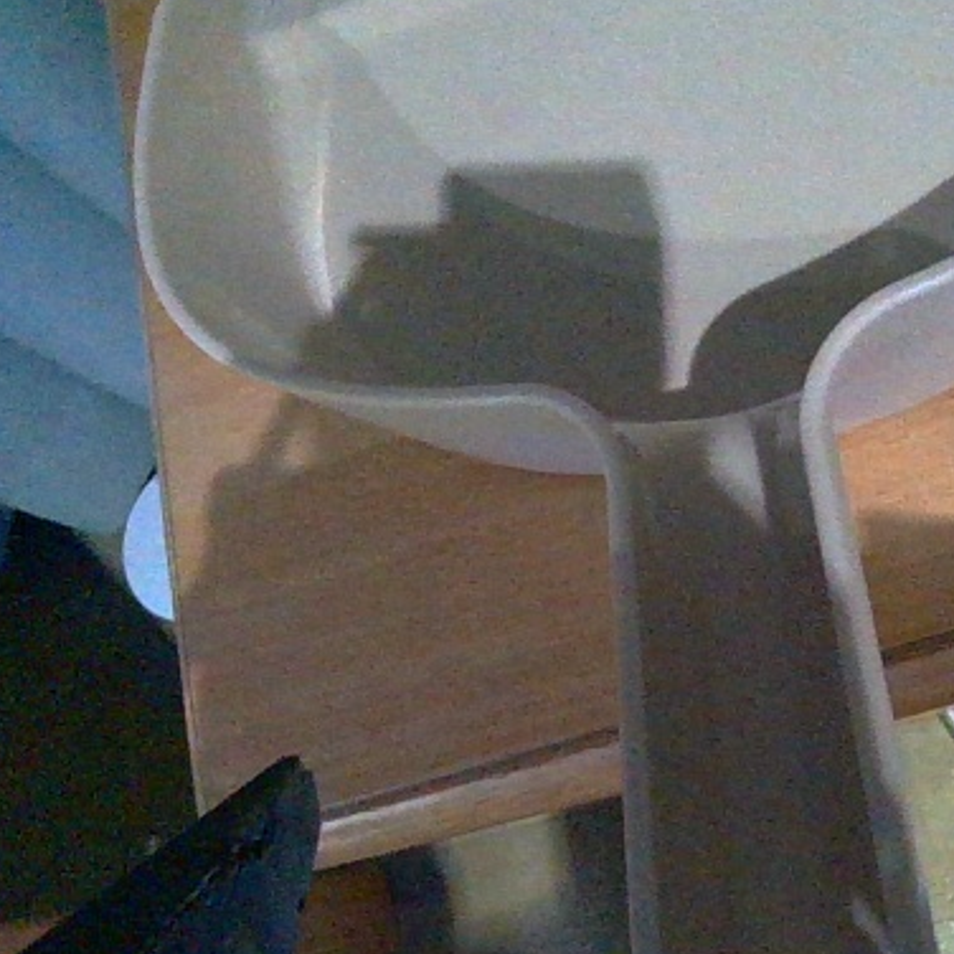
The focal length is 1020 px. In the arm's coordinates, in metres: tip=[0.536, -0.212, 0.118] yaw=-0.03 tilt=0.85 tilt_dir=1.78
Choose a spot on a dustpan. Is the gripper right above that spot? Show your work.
Dustpan: pixel (579, 145)
Going straight down, the gripper lands at: (792, 843)
Gap right in the image ≈ -0.042 m
Gap up in the image ≈ 0.152 m
Image right, in the arm's axes = (cos(yaw), sin(yaw)) = (cos(-0.03), sin(-0.03)) = (1.000, -0.030)
Image up, in the arm's axes = (-sin(yaw), cos(yaw)) = (0.030, 1.000)
Move = gap right × image right + gap up × image up = -0.042 × (1.000, -0.030) + 0.152 × (0.030, 1.000) = (-0.037, 0.153) m
Target = tip + move = (0.536, -0.212) + (-0.037, 0.153) = (0.499, -0.059) m
Distance to move = √((-0.037)² + 0.153²) = 0.157 m
Lined up (within 0.02 m)? 0.157 ≥ 0.02, so no
